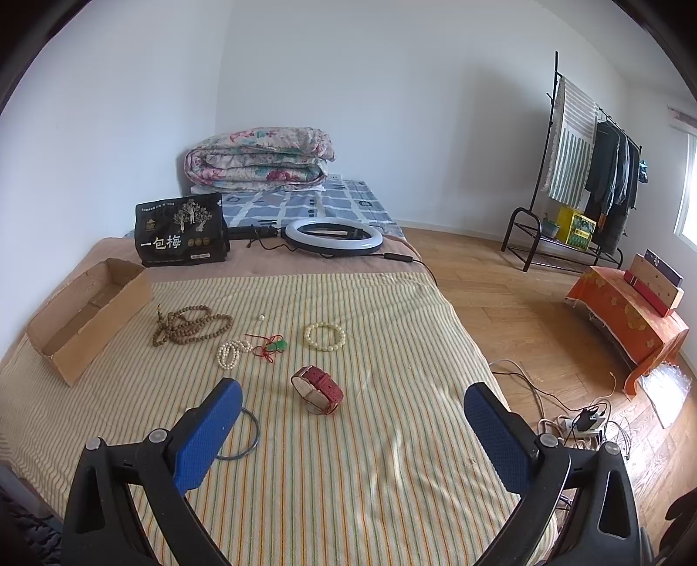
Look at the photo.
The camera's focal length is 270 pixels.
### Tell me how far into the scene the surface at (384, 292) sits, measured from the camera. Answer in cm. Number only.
49.9

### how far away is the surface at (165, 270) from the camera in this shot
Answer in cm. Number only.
50.0

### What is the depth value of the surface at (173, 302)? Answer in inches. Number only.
16.1

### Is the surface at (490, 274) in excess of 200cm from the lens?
no

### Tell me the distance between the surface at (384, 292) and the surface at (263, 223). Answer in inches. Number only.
19.8

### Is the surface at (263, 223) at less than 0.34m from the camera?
no

